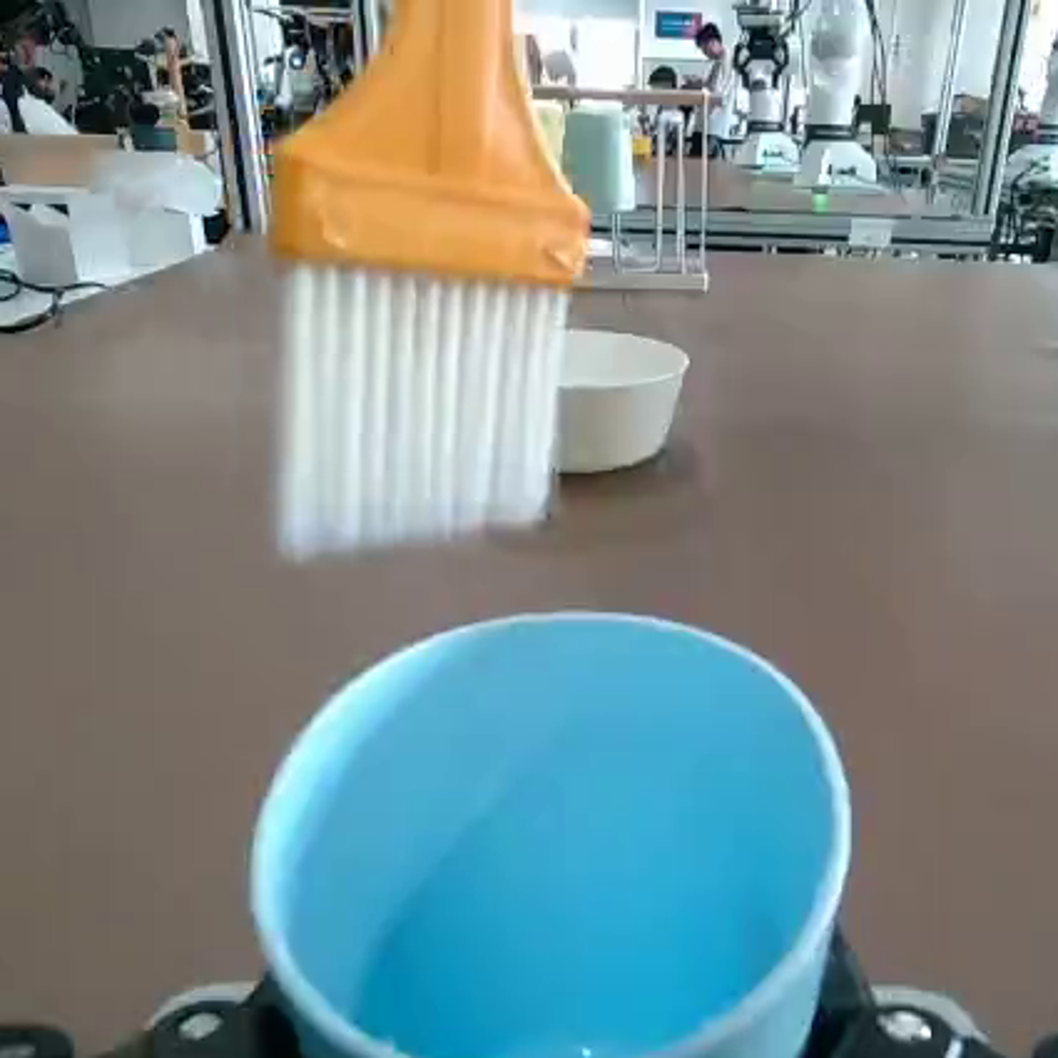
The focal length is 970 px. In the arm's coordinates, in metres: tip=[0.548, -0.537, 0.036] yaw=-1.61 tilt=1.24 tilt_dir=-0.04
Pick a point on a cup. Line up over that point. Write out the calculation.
Cup: pixel (561, 852)
Spot straight below the gripper: (585, 919)
Error right in the image ≈ -0.004 m
Error up in the image ≈ 0.004 m
Image right, in the arm's axes = (cos(yaw), sin(yaw)) = (cos(-1.61), sin(-1.61)) = (-0.039, -0.999)
Image up, in the arm's axes = (-sin(yaw), cos(yaw)) = (0.999, -0.039)
Move = error right * image right + error up * image up = -0.004 * (-0.039, -0.999) + 0.004 * (0.999, -0.039) = (0.004, 0.004) m
New position = tip + move = (0.548, -0.537) + (0.004, 0.004) = (0.552, -0.533) m
Length of the move = sqrt(0.004^2 + 0.004^2) = 0.006 m
Lined up already (within 0.02 m)? 0.006 < 0.02, so yes
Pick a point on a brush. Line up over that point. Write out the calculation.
Brush: pixel (426, 247)
Spot straight below the gripper: (585, 919)
Error right in the image ≈ -0.033 m
Error up in the image ≈ 0.064 m
Image right, in the arm's axes = (cos(yaw), sin(yaw)) = (cos(-1.61), sin(-1.61)) = (-0.039, -0.999)
Image up, in the arm's axes = (-sin(yaw), cos(yaw)) = (0.999, -0.039)
Move = error right * image right + error up * image up = -0.033 * (-0.039, -0.999) + 0.064 * (0.999, -0.039) = (0.065, 0.030) m
New position = tip + move = (0.548, -0.537) + (0.065, 0.030) = (0.613, -0.507) m
Length of the move = sqrt(0.065^2 + 0.030^2) = 0.072 m
Lined up already (within 0.02 m)? 0.072 >= 0.02, so no
